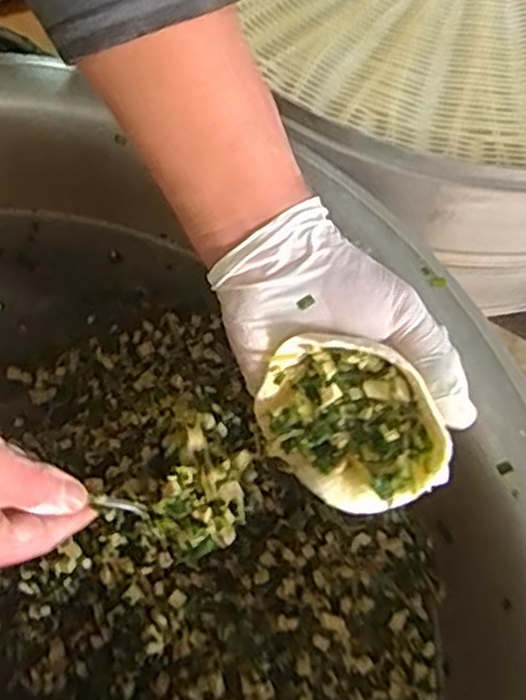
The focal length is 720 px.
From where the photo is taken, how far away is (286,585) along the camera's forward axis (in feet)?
1.493

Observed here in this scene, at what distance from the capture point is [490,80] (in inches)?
18.16

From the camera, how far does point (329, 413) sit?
37.2 cm

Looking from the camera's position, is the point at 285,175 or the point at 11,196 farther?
the point at 11,196

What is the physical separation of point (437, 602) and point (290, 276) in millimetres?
223

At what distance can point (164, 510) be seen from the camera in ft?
1.429

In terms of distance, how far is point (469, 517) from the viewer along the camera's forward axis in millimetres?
416

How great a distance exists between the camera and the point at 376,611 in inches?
17.27

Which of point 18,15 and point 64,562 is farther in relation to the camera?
point 18,15

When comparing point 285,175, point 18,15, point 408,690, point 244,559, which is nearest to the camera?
point 285,175

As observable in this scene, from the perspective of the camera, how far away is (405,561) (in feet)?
1.464

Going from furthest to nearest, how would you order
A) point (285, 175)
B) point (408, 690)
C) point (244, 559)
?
point (244, 559), point (408, 690), point (285, 175)

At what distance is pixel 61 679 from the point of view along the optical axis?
493mm

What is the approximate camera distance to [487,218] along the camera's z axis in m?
0.460

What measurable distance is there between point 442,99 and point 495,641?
0.318m

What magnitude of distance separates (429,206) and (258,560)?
0.251 metres

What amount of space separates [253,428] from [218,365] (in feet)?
0.212

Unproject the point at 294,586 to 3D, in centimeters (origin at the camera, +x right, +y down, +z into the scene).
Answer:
(1.9, 14.8, 45.9)

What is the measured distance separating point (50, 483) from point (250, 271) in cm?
16.5

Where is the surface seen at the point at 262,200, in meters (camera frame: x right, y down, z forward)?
(0.000, -0.073, 0.350)

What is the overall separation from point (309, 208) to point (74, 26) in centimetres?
13.9

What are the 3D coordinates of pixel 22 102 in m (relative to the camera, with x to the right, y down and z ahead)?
(-0.155, -0.160, 0.455)

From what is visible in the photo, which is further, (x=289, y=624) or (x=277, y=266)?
(x=289, y=624)
